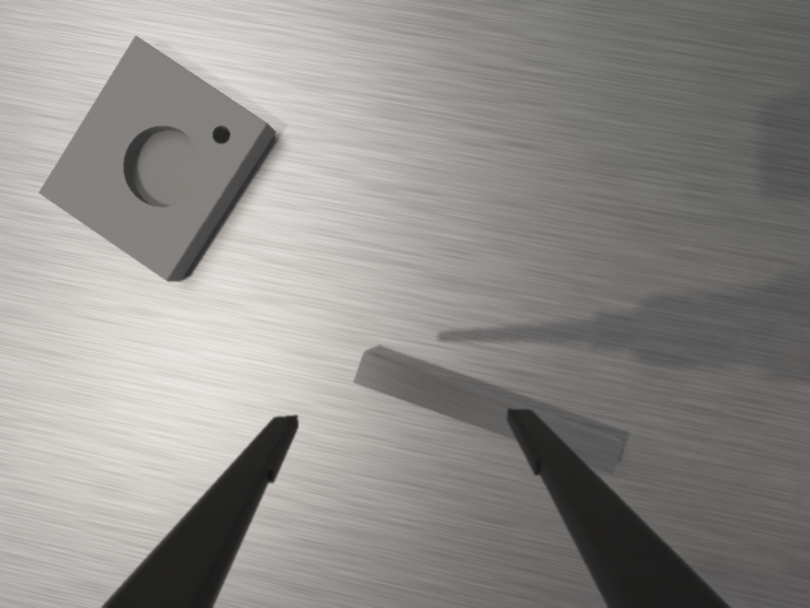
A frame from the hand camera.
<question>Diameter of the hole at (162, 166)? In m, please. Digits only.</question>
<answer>0.042</answer>
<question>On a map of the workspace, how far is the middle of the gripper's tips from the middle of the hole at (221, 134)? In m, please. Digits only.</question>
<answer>0.160</answer>
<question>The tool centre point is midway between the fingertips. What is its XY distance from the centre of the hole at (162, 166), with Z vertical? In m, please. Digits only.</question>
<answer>0.171</answer>
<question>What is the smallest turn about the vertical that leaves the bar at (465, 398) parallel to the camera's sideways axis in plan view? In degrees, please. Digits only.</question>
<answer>19</answer>
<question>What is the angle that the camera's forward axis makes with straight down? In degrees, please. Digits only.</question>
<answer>4</answer>
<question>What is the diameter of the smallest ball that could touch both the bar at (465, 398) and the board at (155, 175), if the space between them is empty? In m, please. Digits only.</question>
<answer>0.107</answer>
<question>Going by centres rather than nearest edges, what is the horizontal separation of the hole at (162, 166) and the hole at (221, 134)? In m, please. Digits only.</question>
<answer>0.036</answer>
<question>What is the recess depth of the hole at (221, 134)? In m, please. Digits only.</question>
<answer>0.011</answer>
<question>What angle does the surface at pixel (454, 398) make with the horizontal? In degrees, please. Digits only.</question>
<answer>0</answer>
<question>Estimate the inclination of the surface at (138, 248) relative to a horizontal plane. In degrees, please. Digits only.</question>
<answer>0</answer>
